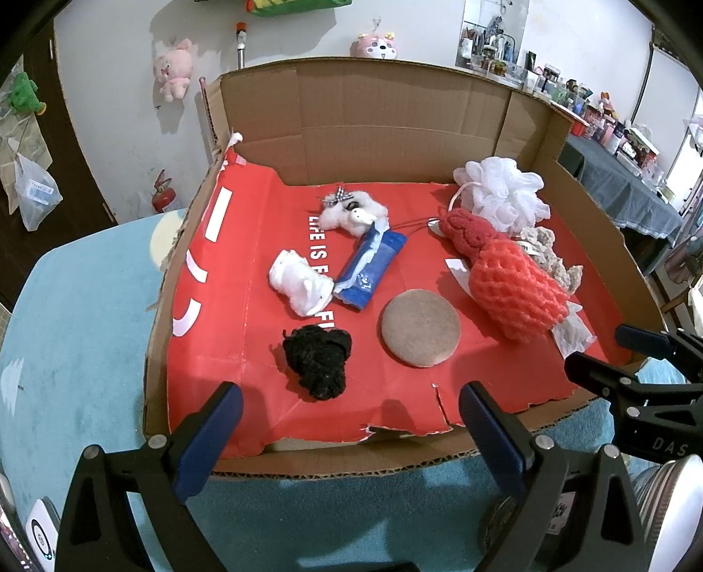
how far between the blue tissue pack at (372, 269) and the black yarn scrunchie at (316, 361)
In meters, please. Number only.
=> 0.084
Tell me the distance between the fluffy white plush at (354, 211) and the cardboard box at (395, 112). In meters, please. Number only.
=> 0.113
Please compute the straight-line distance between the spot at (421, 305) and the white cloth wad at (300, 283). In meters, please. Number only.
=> 0.082
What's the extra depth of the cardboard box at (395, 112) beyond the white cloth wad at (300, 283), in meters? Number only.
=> 0.051
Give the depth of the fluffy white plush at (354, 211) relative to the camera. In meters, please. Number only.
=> 0.224
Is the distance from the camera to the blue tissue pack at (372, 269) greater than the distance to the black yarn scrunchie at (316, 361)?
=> Yep.
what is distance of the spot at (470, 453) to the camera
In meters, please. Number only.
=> 0.101
